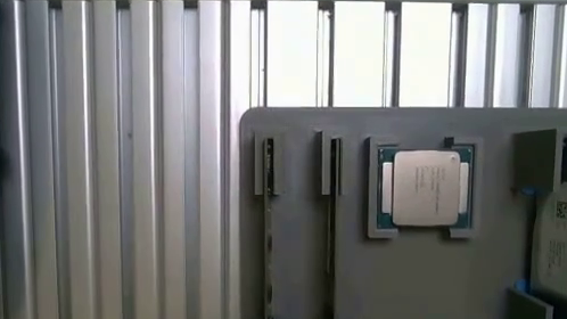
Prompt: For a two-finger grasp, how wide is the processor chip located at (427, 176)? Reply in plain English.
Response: Maybe 1.5 inches.

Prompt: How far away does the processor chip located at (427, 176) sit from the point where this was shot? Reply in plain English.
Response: I'd estimate 9.8 inches.

